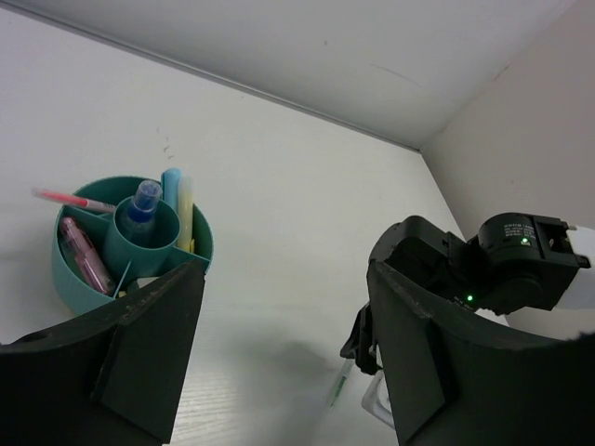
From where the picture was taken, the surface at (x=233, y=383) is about 0.420 m away.
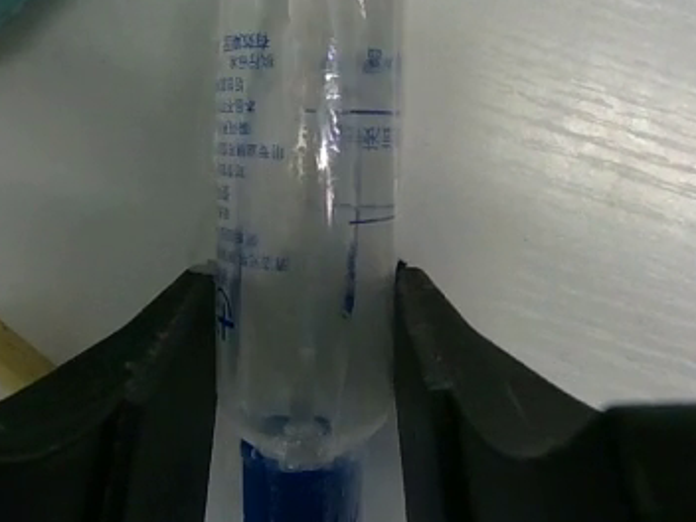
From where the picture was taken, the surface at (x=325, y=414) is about 0.134 m away.
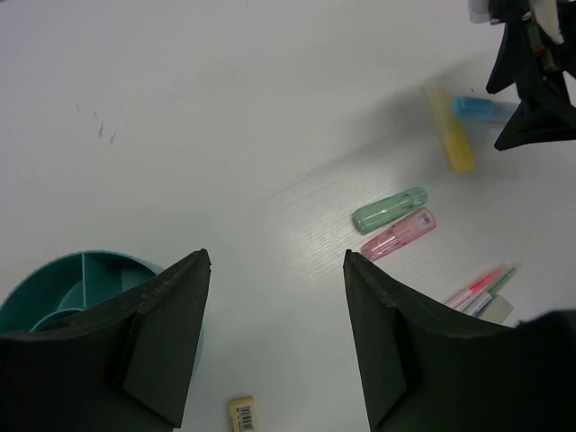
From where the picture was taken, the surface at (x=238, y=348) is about 0.348 m away.
